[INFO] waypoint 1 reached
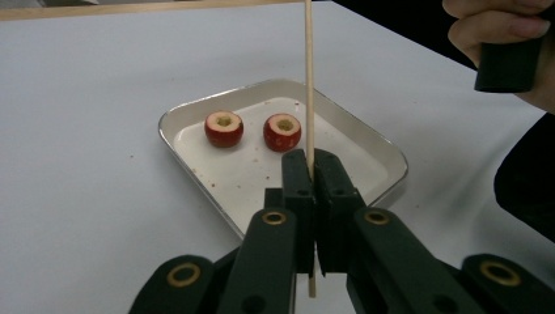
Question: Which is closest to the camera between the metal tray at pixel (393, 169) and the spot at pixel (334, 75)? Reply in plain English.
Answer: The metal tray at pixel (393, 169) is nearer.

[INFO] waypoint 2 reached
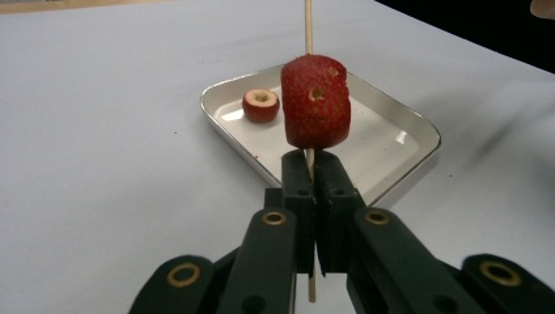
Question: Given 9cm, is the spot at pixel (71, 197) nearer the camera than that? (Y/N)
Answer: N

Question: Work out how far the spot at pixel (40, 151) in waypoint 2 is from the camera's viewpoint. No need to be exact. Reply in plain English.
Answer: Looks like 18cm.

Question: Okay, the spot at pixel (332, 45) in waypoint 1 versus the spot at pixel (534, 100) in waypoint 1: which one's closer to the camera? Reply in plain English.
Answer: Pretty sure it's the spot at pixel (534, 100) in waypoint 1.

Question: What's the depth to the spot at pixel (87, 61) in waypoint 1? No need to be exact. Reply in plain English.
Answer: 28cm, roughly.

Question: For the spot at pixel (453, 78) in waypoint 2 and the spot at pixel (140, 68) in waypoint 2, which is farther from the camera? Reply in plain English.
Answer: Farther: the spot at pixel (453, 78) in waypoint 2

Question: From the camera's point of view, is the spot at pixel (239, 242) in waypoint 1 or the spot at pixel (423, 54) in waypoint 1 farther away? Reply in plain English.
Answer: The farther one is the spot at pixel (423, 54) in waypoint 1.

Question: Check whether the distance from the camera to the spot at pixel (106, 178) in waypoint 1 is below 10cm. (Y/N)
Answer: N

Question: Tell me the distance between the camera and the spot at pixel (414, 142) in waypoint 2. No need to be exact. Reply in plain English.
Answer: About 24cm.

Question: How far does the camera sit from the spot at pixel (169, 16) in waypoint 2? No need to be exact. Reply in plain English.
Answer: It's roughly 36cm from the lens.

